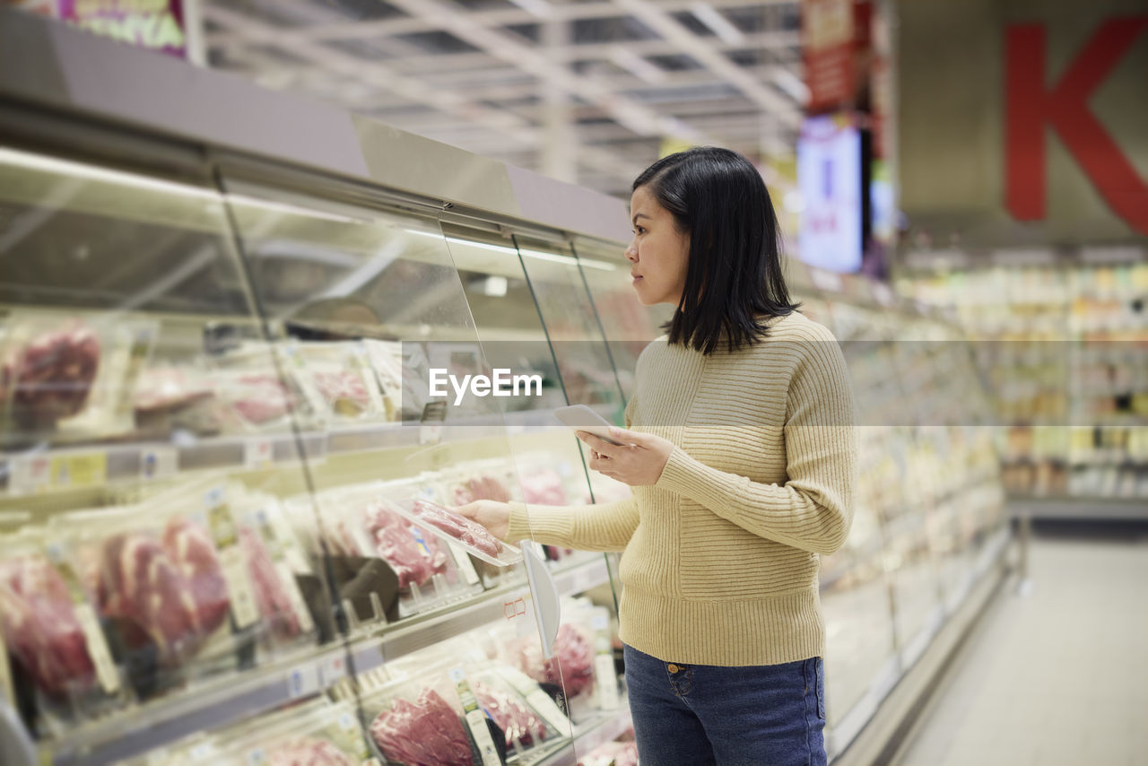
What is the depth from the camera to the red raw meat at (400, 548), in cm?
191.0
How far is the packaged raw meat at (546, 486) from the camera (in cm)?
290.2
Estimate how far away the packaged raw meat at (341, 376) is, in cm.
195.5
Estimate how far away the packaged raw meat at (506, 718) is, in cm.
192.5
